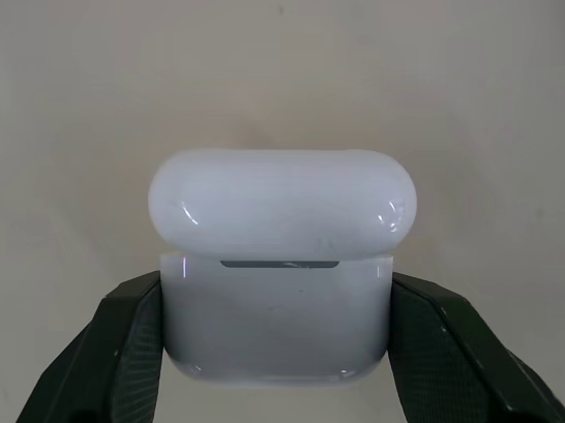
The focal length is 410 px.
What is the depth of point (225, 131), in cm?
11.1
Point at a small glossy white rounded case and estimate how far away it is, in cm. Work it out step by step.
Pixel: (278, 275)
Endpoints: (281, 383), (282, 150)
Size in the image = √((282 − 281)² + (383 − 150)²) = 233 px
Actual size ≈ 4.8 cm
Depth = focal length × actual size ÷ size in the image = 410 × 4.8 ÷ 233 = 8.4 cm
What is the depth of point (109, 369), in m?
0.063
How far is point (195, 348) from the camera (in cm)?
8.7
